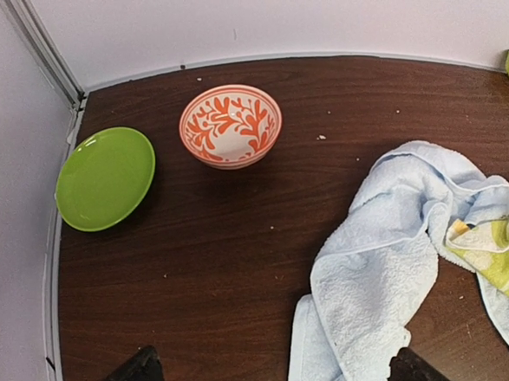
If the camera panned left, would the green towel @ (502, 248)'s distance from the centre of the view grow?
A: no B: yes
B: yes

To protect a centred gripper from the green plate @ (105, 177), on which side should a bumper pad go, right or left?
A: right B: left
B: left

